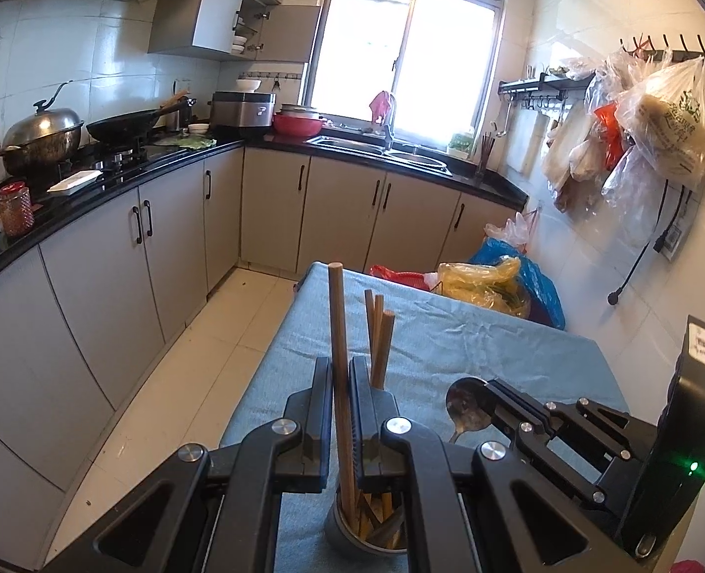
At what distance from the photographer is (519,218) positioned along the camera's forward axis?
1.13 metres

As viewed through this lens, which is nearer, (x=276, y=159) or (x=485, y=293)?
(x=485, y=293)

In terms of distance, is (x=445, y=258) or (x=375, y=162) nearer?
(x=375, y=162)

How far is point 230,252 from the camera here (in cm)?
159.6

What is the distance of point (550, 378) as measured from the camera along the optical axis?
44.4cm

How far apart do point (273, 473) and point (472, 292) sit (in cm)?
89.4

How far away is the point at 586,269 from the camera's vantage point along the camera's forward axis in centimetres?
77.6

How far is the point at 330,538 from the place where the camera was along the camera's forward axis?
198mm

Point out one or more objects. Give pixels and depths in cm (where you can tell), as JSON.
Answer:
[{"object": "long round wooden stick", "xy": [338, 351]}, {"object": "small grey metal cup", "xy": [343, 532]}, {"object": "metal spoon", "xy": [462, 403], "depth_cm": 19.1}]

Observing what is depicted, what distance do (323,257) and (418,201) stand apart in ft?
1.95

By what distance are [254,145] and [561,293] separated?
1.50 metres

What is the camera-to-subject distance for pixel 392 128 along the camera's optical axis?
1.63m

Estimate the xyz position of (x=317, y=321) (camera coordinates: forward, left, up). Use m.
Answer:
(0.451, 0.052, -0.052)

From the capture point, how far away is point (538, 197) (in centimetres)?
117.5

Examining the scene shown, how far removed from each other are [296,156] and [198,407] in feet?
3.90

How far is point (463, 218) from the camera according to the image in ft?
4.60

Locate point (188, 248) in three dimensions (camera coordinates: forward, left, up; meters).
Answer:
(1.142, 0.687, 0.159)

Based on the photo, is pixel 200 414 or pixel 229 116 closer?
pixel 200 414
